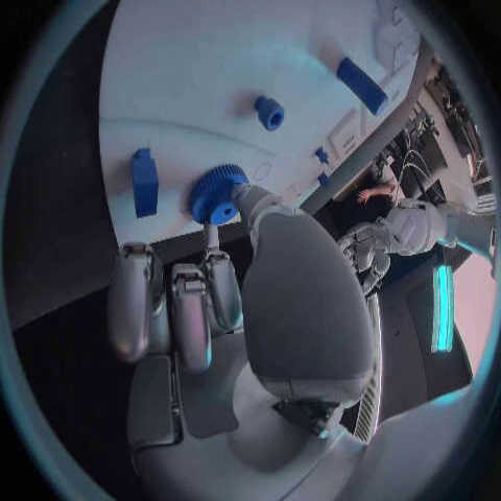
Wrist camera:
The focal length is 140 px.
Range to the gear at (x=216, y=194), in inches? Depth: 5.0 in.
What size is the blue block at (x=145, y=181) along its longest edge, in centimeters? Estimated 3.3 cm.
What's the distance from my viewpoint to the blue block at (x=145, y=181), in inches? 2.2 in or so.
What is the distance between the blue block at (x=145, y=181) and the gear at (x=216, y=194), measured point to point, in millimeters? Best guess: 75 mm.
